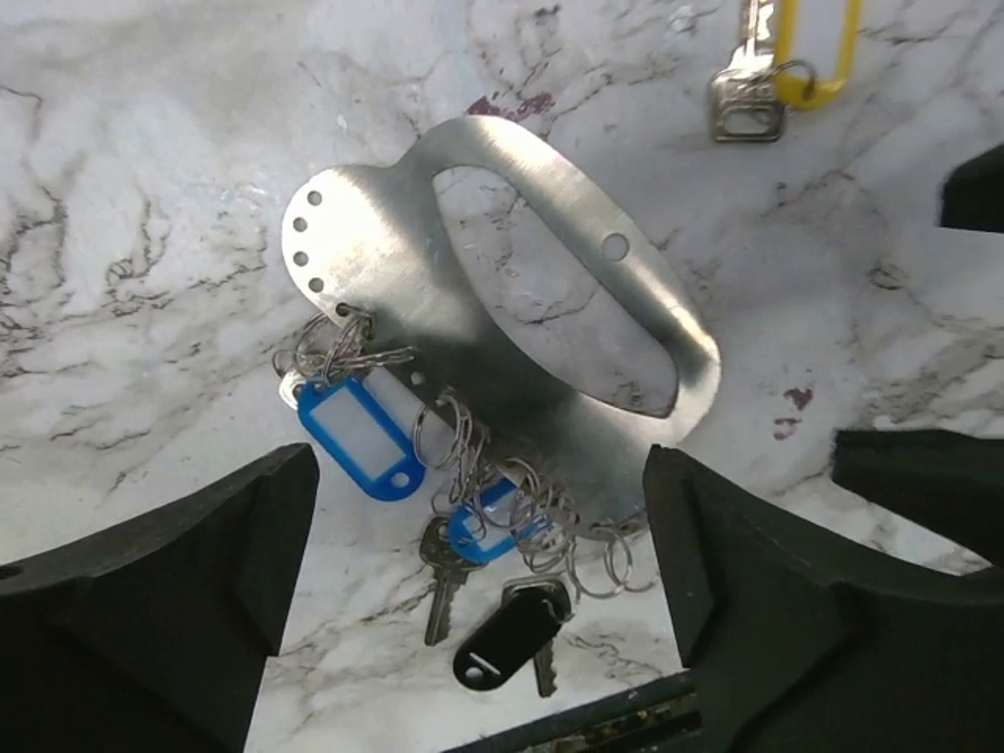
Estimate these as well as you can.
**Question:** I'm about to grab the blue-tagged key at (x=342, y=416). How wide is it? I need it in cm.
**Answer:** Approximately 2.2 centimeters.

**Question:** From the image, estimate how long the blue-tagged key at (x=342, y=416) really is. I need it in cm.
**Answer:** Approximately 4.8 centimeters.

**Question:** Estimate the distance that separates the blue-tagged key at (x=342, y=416) and the yellow tag at (x=818, y=30). I need it in cm.
**Answer:** Approximately 17.8 centimeters.

**Question:** The blue-tagged key at (x=342, y=416) — depth? I need it in cm.
**Answer:** Approximately 19.3 centimeters.

**Question:** Camera distance of the yellow tag? I need it in cm.
**Answer:** Approximately 17.1 centimeters.

